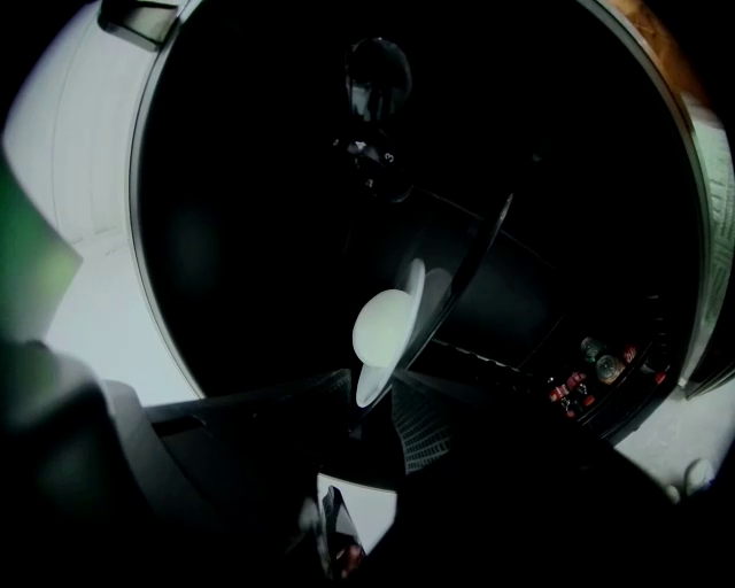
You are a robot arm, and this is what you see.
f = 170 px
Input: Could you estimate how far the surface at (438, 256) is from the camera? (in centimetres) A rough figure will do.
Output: 30 cm or so.
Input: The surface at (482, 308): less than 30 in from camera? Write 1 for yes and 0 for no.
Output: 1
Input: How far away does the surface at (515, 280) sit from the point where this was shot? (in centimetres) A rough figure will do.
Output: Estimated at 29 cm.
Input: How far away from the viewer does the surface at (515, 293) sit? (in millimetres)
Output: Looks like 301 mm.
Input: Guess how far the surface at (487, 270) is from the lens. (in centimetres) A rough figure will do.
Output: The camera is 30 cm from the surface at (487, 270).
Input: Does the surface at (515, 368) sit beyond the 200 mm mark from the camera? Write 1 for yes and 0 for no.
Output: 1
